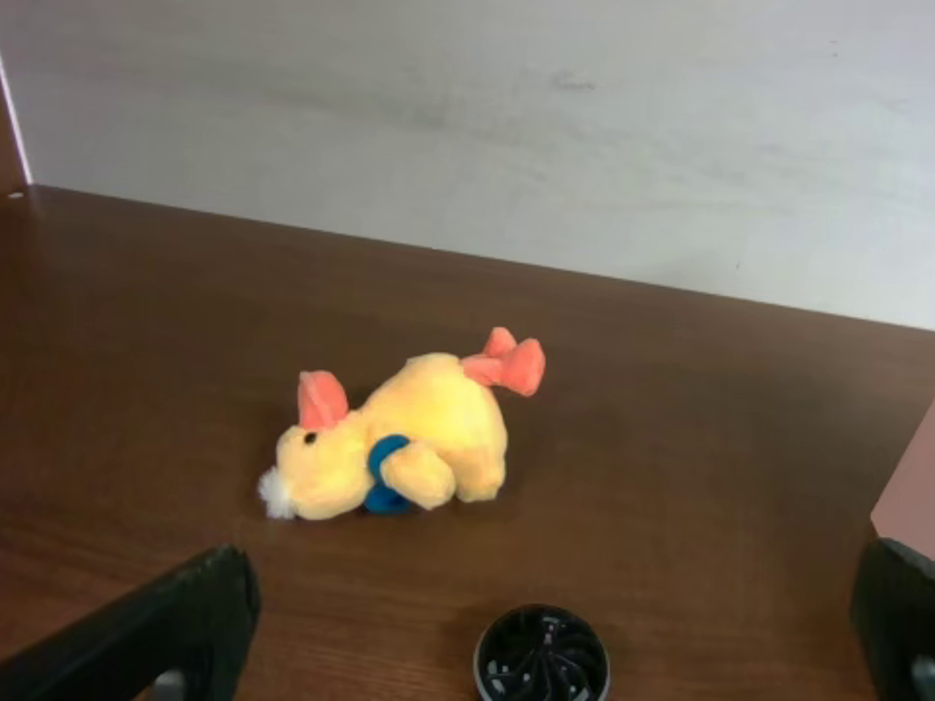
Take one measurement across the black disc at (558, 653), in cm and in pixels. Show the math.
True size ~ 5.0 cm
Edges: (476, 653), (604, 653)
Apparent size = 604 - 476 = 128 px
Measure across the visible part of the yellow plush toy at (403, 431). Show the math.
True size ~ 6.6 cm
Edges: (391, 378), (420, 506)
Apparent size = sqrt((420 - 391)**2 + (506 - 378)**2) = 131 px
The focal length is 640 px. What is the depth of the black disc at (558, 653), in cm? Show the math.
Distance from the camera = focal length * true size / apparent size = 640 * 5.0 / 128 = 25.0 cm
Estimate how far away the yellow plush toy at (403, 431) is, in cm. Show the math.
Distance from the camera = focal length * true size / apparent size = 640 * 6.6 / 131 = 32.2 cm
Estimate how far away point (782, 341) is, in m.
0.554
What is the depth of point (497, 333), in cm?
42.6
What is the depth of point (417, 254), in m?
0.601
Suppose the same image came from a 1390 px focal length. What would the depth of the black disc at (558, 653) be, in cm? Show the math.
Distance from the camera = focal length * true size / apparent size = 1390 * 5.0 / 128 = 54.3 cm
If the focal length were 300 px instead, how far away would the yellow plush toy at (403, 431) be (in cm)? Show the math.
Distance from the camera = focal length * true size / apparent size = 300 * 6.6 / 131 = 15.1 cm
